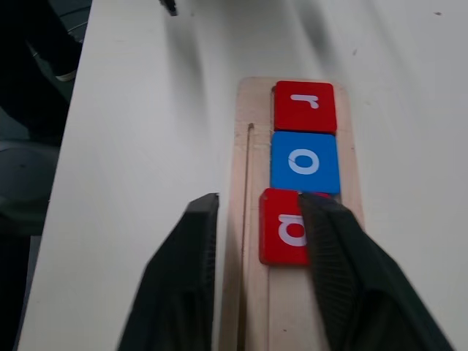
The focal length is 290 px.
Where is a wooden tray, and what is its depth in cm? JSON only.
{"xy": [270, 308], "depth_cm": 10.2}
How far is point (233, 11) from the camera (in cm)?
17.0
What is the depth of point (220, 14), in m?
0.169
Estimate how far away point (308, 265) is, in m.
0.102
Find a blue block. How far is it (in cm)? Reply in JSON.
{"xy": [304, 157], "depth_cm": 12.0}
